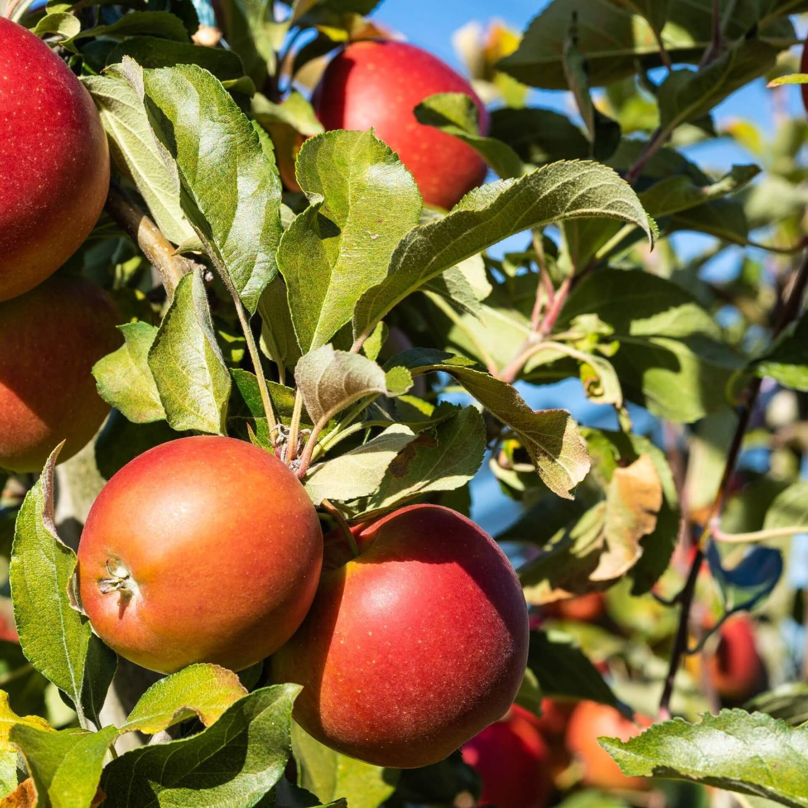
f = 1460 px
(1) For this image, determine the depth of the leaf near (498, 224). Use mm. Roughly is fine.
Solution: approx. 397 millimetres
(2) For this image, determine the depth of the fruit stem near (343, 527). Use mm. Roughly is fine.
Solution: approx. 425 millimetres
(3) For this image, determine the depth of the ripe red apple near (410, 641). Use mm. Roughly is fine.
Solution: approx. 404 millimetres
(4) I'm about to grab the ripe red apple near (410, 641). How wide is it (mm)? Roughly is fine.
Solution: approx. 74 millimetres
(5) Before I do anything, I need to know how wide the fruit stem near (343, 527) is. Use mm. Roughly is fine.
Solution: approx. 3 millimetres
